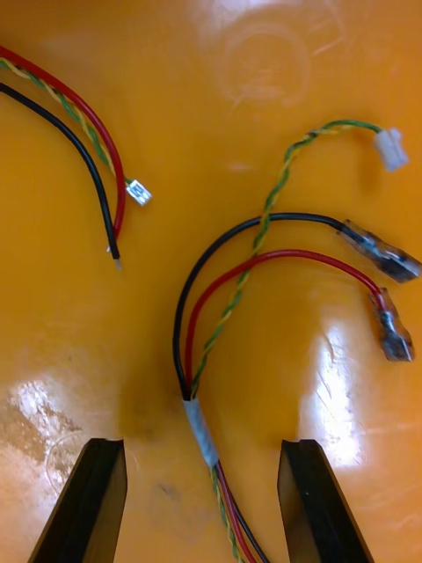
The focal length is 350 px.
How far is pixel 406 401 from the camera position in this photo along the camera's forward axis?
10.3 cm

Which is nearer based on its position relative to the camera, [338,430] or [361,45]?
[361,45]

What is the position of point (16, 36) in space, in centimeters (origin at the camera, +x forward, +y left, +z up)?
(8.1, 4.4, 5.7)

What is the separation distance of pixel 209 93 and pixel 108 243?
45mm

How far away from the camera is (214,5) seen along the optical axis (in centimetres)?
7.8

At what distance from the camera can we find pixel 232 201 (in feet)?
0.292

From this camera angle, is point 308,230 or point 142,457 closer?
point 308,230

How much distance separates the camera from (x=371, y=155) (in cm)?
8.5

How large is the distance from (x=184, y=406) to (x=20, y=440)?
0.182ft

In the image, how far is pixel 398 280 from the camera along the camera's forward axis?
0.090 meters

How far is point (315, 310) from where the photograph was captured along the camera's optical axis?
96 millimetres

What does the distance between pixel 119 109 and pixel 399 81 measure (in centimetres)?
6.7

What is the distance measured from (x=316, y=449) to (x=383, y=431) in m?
0.026

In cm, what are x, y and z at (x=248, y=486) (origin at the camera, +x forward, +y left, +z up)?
(11.4, -1.5, -6.8)

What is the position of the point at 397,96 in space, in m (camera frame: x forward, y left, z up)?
(0.081, -0.046, 0.044)

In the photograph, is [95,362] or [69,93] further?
[95,362]

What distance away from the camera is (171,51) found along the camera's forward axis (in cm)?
8.1

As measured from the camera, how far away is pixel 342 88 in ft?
0.267

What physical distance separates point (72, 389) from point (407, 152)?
0.113 m

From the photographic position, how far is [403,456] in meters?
0.109

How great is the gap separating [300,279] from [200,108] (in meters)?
0.050
